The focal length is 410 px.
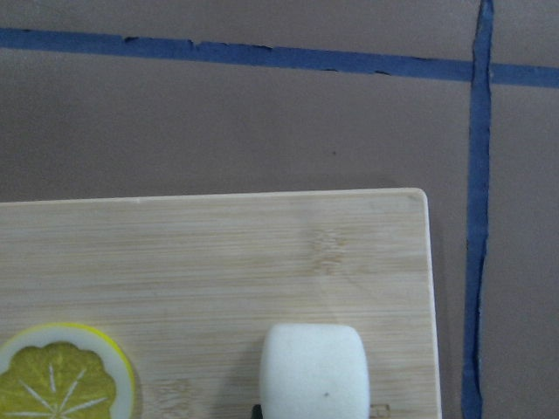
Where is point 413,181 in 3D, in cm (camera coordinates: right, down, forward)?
(6.1, -1.4, 18.4)

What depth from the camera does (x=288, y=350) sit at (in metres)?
0.140

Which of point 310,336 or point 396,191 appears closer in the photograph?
point 310,336

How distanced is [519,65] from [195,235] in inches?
6.61

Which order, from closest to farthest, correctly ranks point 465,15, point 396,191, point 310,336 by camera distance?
point 310,336
point 396,191
point 465,15

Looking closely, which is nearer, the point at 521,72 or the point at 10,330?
the point at 10,330

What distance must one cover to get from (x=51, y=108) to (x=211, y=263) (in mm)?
103

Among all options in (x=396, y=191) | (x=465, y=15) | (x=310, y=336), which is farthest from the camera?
(x=465, y=15)

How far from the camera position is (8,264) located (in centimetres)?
16.4

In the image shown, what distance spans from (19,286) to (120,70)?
103 mm

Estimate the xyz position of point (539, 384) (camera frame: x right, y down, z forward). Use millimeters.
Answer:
(114, 76, 178)

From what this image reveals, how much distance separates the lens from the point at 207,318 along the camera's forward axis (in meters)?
0.164

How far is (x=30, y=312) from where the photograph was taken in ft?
0.533

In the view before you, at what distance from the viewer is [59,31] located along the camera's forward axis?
0.187m

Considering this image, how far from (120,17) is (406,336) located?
0.621 ft

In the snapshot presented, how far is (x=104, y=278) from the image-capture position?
16.4cm

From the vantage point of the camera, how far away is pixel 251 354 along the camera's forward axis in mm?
163

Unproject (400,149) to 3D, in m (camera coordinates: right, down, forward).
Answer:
(0.055, -0.028, 0.185)

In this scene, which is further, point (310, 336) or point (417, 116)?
point (417, 116)

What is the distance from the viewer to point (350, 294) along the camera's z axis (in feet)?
0.543

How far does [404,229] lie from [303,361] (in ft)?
0.226

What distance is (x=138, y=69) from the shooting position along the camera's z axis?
186 millimetres

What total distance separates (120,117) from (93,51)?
1.34 inches
